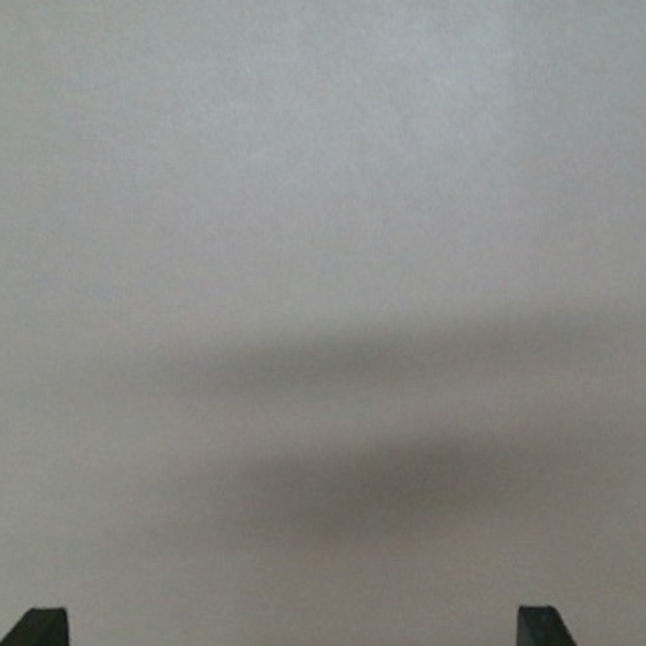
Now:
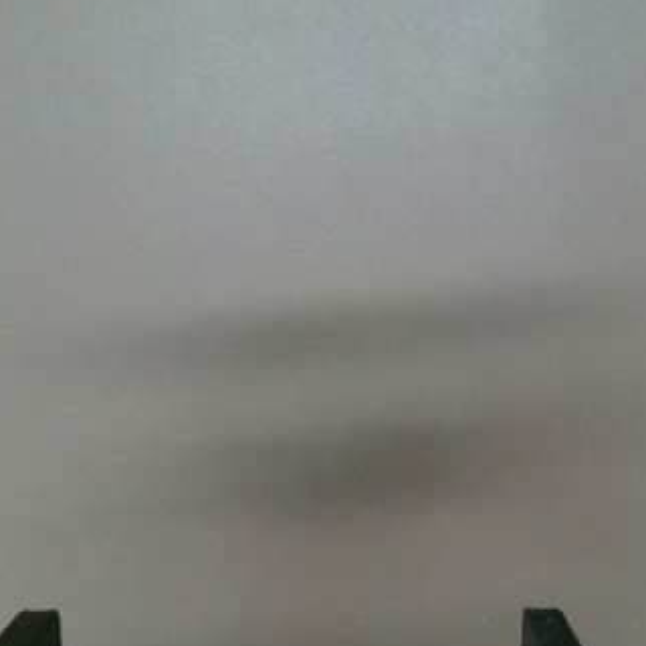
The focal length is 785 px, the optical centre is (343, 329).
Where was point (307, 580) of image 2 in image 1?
[311, 607]
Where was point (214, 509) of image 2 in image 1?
[216, 539]
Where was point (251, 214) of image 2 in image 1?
[239, 248]
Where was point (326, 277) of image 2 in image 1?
[315, 307]
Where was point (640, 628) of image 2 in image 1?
out of view
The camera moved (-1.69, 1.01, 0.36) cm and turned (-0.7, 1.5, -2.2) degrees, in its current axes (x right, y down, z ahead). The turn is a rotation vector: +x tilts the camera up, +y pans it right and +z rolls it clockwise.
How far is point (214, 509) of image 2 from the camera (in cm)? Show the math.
In image 1: (216, 539)
Lens distortion: small
With the camera's turn undone = (216, 539) rotated by (0.7, -1.5, 2.2) degrees = (187, 524)
Disparity in x = 187 - 214 = -27 px
Pixels from centre = 187 - 343 = -156 px
Depth = (focal length · move right - pixels from centre · move ahead) / disparity = (785 · (-1.69) - (-156) · 0.36) / (-27) = (-1326.65 - (-56.16)) / (-27) = -1270.49 / (-27) = 47.1 cm
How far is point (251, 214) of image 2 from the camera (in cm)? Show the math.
In image 1: (239, 248)
Lens distortion: small
With the camera's turn undone = (239, 248) rotated by (0.7, -1.5, 2.2) degrees = (221, 234)
Disparity in x = 221 - 251 = -30 px
Pixels from centre = 221 - 343 = -122 px
Depth = (focal length · move right - pixels from centre · move ahead) / disparity = (785 · (-1.69) - (-122) · 0.36) / (-30) = (-1326.65 - (-43.92)) / (-30) = -1282.73 / (-30) = 42.8 cm
